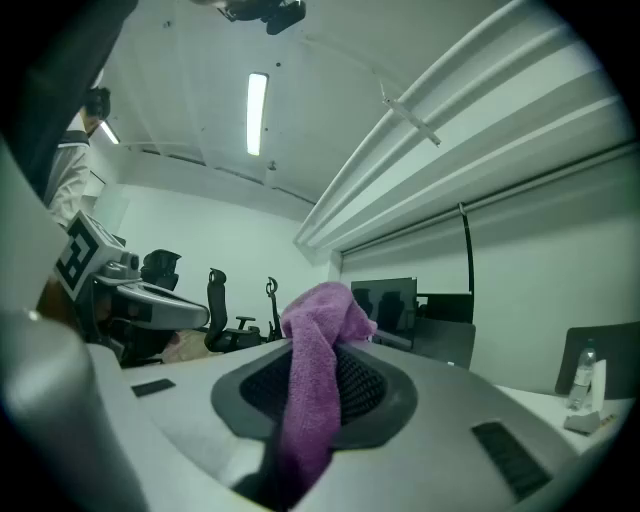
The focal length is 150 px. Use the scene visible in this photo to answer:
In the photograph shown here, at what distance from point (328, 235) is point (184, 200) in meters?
2.84

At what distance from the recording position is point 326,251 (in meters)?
2.57

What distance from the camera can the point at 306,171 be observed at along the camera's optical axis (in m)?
2.61

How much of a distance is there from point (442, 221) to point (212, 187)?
365.0cm

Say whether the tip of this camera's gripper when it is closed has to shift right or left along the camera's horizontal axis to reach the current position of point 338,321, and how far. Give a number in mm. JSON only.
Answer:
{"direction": "right", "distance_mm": 20}

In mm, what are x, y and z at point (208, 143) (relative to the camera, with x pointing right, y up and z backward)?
(-2087, 2205, -2031)

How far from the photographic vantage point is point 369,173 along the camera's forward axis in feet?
3.52

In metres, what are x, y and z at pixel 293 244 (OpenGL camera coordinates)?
(-0.509, 0.315, -2.909)

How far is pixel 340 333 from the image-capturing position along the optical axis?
10.1cm

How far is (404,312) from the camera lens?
69.7 cm

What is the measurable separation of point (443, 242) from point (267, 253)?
2552 mm

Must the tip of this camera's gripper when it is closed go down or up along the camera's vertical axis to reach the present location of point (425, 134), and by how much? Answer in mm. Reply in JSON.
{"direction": "up", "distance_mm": 783}

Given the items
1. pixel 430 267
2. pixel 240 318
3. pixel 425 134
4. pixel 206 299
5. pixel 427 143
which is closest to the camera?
pixel 425 134

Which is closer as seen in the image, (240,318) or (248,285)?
(240,318)

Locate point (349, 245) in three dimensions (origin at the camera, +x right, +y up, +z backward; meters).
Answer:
(0.416, 0.211, -2.073)

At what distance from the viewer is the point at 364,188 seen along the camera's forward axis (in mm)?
1225

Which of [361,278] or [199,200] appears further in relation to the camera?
[199,200]

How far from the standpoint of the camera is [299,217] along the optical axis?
3096 mm

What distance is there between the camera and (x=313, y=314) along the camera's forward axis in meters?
0.10

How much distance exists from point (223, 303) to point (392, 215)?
1879 millimetres

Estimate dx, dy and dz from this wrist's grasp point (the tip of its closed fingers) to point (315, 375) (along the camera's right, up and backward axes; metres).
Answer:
(0.005, -0.010, 0.035)

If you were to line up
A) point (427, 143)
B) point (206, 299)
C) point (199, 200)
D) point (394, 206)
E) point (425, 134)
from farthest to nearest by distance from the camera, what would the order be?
point (199, 200) > point (206, 299) > point (394, 206) > point (427, 143) > point (425, 134)

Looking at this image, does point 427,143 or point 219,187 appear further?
point 219,187

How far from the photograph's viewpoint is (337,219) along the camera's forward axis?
2.05 metres

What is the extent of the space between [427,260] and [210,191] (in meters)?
3.59

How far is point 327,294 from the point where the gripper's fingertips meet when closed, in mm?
31

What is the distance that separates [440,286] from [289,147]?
8.976 feet
